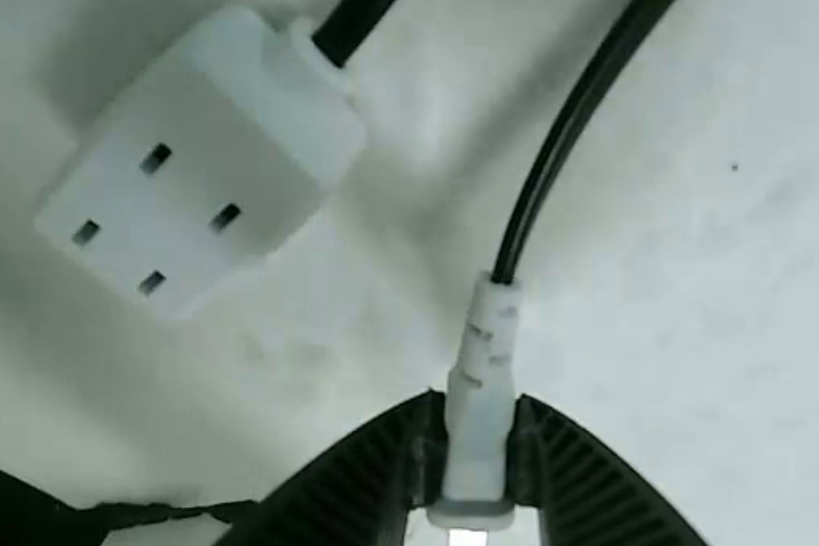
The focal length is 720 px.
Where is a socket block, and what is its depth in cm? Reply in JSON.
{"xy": [201, 152], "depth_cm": 10.2}
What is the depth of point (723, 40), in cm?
9.5
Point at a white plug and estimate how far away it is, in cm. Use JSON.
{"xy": [486, 346], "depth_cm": 11.6}
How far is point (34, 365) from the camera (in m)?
0.173
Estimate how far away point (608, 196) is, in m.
0.113
